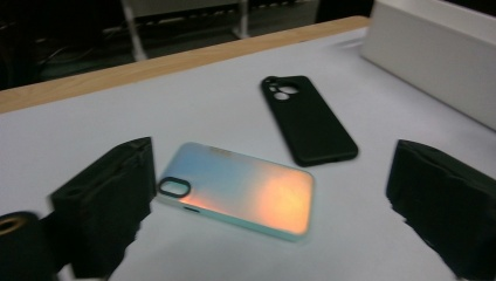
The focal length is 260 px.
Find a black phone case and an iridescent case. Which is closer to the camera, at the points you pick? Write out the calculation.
Black phone case: at (319, 141), depth ≈ 28.9 cm
Iridescent case: at (252, 192), depth ≈ 23.9 cm
Depths: 23.9 < 28.9
Closer: iridescent case
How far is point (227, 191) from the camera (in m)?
0.239
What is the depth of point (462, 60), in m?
0.326
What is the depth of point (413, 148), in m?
0.081
